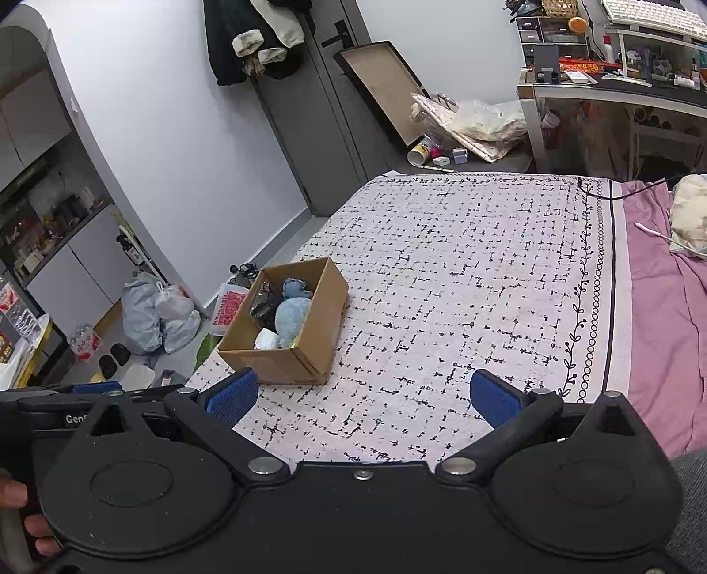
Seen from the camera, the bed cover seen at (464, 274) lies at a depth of 0.530 m.
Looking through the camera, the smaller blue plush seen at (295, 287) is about 0.593 m away.
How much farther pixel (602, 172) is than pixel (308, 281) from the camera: 0.216 m.
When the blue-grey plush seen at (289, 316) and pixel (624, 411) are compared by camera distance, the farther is the blue-grey plush seen at (289, 316).
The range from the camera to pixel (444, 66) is 1.012 m.
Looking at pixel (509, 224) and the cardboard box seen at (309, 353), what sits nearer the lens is the cardboard box seen at (309, 353).
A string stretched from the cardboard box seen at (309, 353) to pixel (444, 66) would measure 1.161 m.
